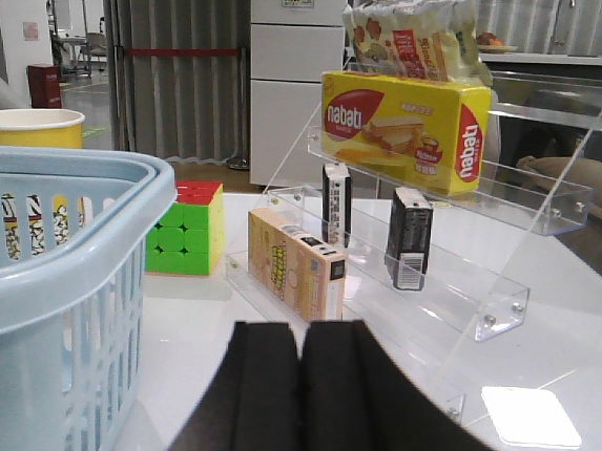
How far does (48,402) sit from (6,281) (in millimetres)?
76

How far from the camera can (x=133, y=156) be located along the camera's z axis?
0.379 meters

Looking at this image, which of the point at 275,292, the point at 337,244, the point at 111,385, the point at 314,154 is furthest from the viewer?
the point at 314,154

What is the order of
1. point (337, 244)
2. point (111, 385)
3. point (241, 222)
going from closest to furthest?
point (111, 385) < point (337, 244) < point (241, 222)

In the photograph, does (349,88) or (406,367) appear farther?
(349,88)

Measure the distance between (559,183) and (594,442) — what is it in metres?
0.191

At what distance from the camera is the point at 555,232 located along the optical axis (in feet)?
1.290

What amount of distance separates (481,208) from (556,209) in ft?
0.223

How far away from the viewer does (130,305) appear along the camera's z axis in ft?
1.110

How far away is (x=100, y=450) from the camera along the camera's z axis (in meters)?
0.317

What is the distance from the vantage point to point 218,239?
641 millimetres

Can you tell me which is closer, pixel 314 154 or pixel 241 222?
pixel 314 154

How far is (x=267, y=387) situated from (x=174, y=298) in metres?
0.491

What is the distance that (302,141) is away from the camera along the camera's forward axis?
0.611 meters

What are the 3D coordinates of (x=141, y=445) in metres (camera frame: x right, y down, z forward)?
(-0.112, 0.154, 0.365)

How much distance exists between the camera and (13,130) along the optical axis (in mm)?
519

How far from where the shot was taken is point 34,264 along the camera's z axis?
0.200m

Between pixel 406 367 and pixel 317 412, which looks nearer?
pixel 317 412

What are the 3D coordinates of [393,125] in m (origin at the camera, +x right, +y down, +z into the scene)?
(0.087, -0.095, 0.489)

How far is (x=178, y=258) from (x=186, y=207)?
0.066 m

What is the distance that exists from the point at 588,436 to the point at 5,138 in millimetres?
580

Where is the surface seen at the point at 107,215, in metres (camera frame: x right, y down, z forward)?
(-0.098, -0.005, 0.261)

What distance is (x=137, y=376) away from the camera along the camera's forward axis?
15.30 inches
